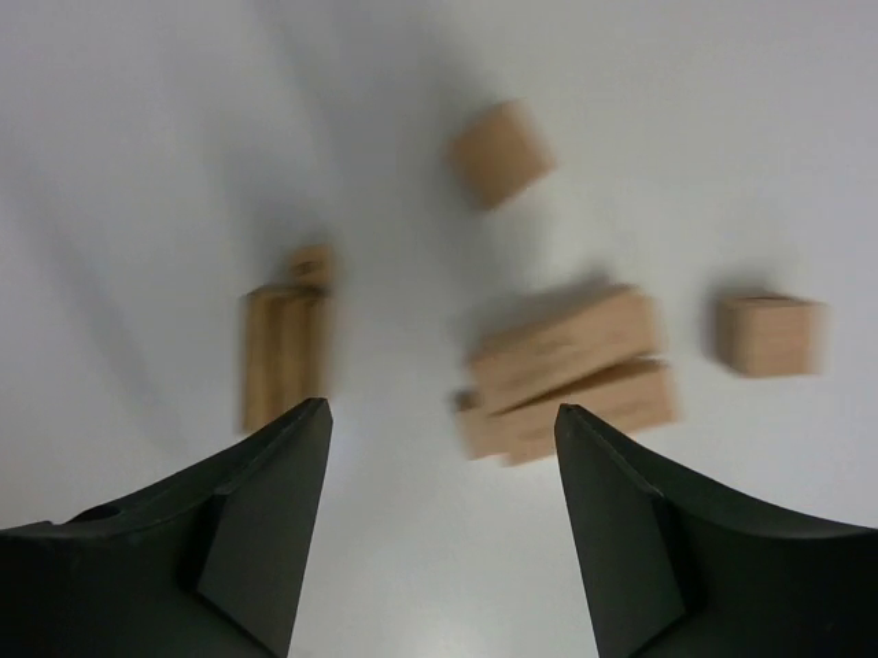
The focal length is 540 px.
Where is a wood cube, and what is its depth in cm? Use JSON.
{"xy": [766, 332], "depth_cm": 21.8}
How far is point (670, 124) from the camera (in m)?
0.226
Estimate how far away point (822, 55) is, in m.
0.220
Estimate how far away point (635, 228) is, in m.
0.236
